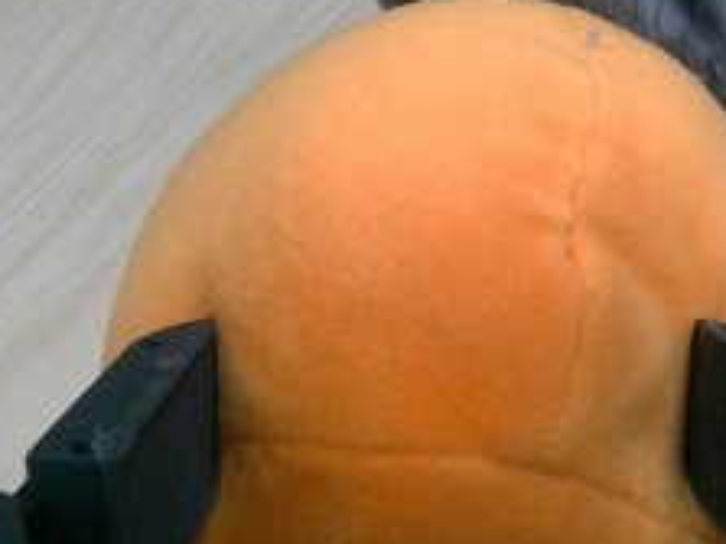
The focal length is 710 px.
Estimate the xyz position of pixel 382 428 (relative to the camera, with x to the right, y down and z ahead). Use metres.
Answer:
(0.002, 0.019, 0.083)

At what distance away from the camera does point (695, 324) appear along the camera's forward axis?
0.294 ft

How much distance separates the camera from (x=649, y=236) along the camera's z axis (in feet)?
0.291

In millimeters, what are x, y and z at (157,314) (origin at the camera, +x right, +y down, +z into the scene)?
(-28, 6, 98)

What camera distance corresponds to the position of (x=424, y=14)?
104 mm

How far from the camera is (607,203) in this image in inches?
3.45

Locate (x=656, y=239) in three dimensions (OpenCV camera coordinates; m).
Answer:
(0.037, -0.004, 0.089)

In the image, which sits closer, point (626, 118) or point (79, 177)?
point (626, 118)

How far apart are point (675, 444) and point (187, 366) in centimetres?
6.2

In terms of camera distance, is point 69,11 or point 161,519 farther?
point 69,11

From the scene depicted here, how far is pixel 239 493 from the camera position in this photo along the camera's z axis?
8.8cm

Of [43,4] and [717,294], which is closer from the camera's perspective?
[717,294]

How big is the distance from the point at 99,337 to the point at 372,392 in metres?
0.143

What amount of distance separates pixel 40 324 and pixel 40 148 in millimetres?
89

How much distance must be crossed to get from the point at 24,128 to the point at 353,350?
24.2 cm

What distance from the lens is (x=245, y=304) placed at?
0.089m

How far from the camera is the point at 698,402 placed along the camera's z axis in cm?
8.7

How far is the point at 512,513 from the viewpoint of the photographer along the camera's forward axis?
0.267ft

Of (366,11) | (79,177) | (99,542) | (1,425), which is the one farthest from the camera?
(366,11)

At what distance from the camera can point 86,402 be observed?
0.235 ft

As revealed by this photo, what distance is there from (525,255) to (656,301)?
0.019 meters

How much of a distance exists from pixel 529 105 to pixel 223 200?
4.2cm

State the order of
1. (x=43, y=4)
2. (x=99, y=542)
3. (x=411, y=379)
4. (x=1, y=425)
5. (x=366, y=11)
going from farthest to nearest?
1. (x=43, y=4)
2. (x=366, y=11)
3. (x=1, y=425)
4. (x=411, y=379)
5. (x=99, y=542)
